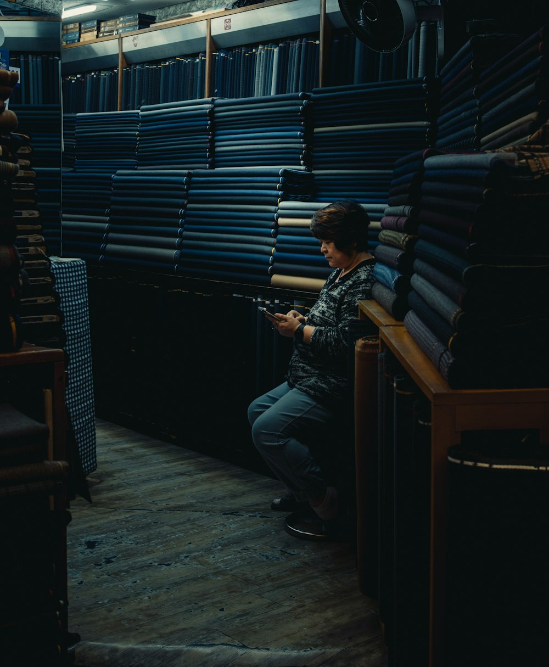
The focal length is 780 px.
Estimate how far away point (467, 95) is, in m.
2.216
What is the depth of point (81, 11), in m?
7.098
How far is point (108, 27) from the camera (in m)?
5.398
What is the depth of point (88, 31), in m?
5.504
